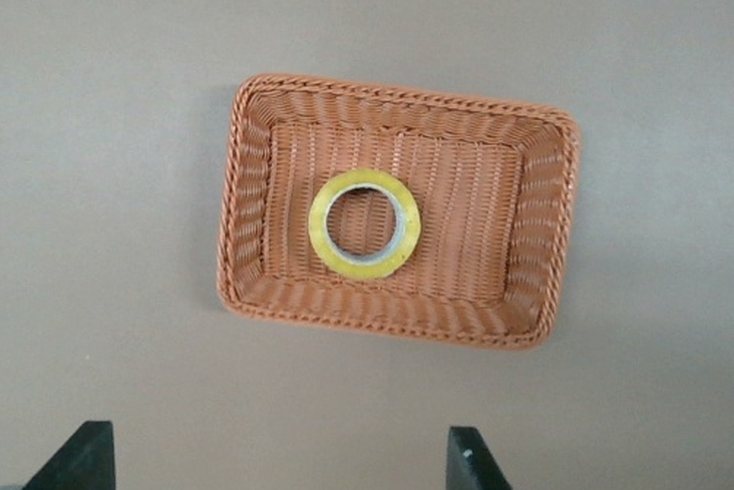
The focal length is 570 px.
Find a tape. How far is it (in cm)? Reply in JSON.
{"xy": [379, 265], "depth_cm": 59.9}
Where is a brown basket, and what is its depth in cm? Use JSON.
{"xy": [486, 167], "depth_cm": 61.4}
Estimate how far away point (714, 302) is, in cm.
62.4
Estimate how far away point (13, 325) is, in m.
0.65
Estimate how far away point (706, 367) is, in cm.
63.1
